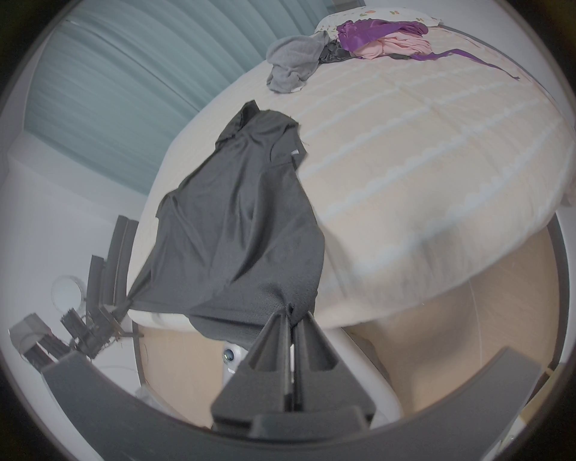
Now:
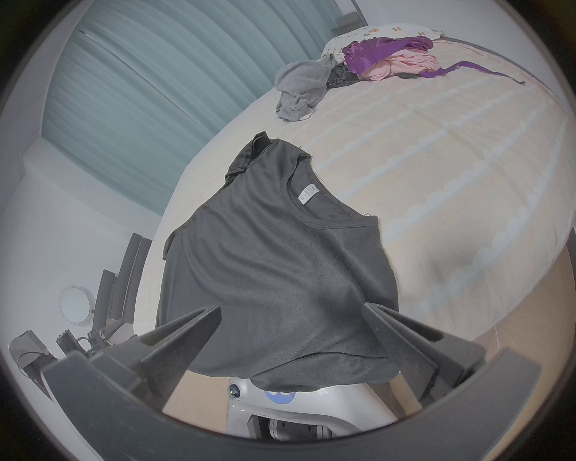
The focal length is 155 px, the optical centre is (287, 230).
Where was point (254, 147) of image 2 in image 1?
[243, 114]
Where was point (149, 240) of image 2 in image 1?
[136, 221]
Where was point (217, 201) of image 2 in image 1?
[207, 167]
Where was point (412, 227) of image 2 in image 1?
[391, 184]
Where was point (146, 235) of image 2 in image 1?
[132, 217]
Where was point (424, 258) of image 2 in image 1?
[401, 210]
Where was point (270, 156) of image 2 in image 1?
[259, 124]
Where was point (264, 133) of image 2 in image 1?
[253, 102]
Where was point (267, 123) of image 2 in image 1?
[258, 94]
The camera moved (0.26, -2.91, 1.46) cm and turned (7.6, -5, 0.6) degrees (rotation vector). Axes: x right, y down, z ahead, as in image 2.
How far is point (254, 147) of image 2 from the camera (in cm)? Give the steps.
In image 1: (243, 114)
Lens distortion: too large to triangulate
Estimated depth ~ 35.2 cm
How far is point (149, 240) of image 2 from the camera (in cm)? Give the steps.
In image 1: (136, 221)
Lens distortion: too large to triangulate
Estimated depth ~ 182.3 cm
